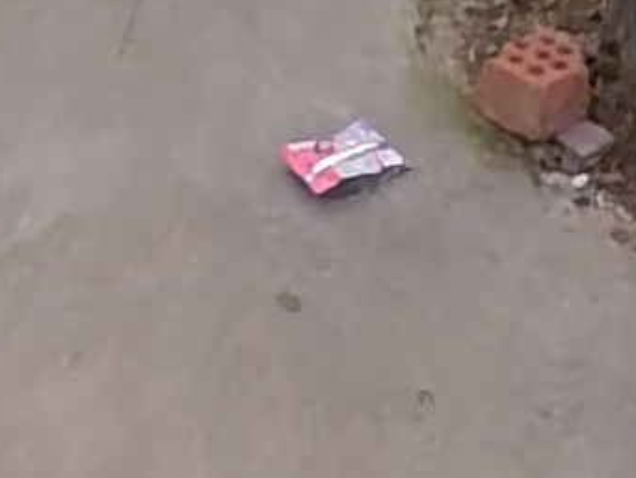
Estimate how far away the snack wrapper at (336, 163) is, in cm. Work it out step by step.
Opposite edges: (292, 175), (389, 143)
Real size ~ 12.4 cm
Size in pixels = sqrt((389 - 292)**2 + (175 - 143)**2) = 102 px
Focal length ~ 1260 px
Depth = focal length * real size / size in pixels = 1260 * 12.4 / 102 = 153.2 cm
